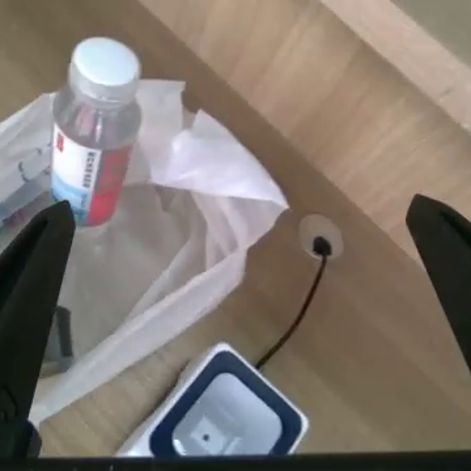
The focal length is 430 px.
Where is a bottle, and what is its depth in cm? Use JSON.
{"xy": [94, 106], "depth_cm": 25.7}
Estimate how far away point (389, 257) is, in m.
0.52
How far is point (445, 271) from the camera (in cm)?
10.2
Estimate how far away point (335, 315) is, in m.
0.47
